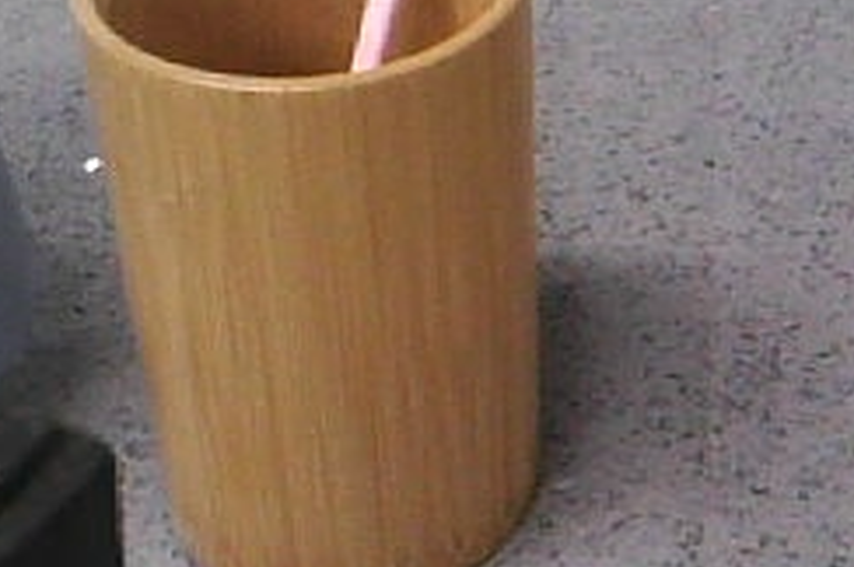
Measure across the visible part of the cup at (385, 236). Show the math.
Actual size ~ 7.7 cm
Edges: (121, 242), (534, 234)
Size in the image = sqrt((534 - 121)**2 + (242 - 234)**2) = 413 px
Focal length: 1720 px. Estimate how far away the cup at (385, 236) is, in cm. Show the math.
Distance = focal length * actual size / size in the image = 1720 * 7.7 / 413 = 32.1 cm
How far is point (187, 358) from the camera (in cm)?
32.1
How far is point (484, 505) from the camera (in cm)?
35.4
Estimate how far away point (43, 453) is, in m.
0.106
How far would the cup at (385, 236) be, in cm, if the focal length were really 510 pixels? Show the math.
Distance = focal length * actual size / size in the image = 510 * 7.7 / 413 = 9.5 cm
